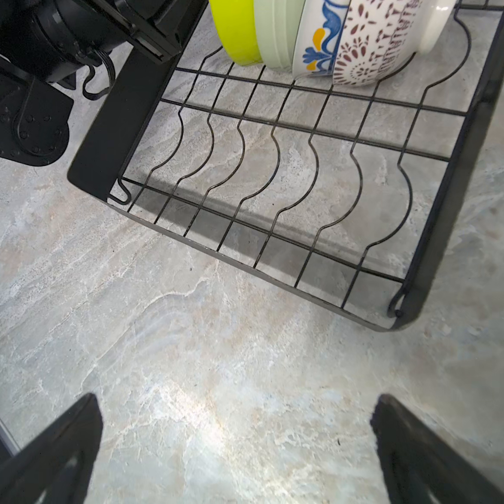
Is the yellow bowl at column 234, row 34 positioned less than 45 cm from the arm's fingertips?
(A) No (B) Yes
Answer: B
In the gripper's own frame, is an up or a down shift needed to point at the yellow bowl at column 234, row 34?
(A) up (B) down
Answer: A
